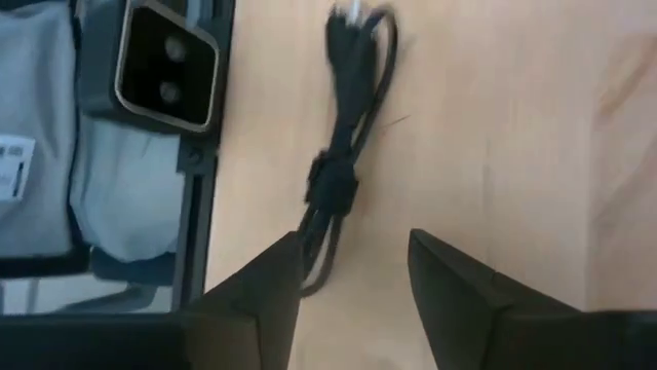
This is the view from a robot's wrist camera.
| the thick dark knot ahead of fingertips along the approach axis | 2 centimetres |
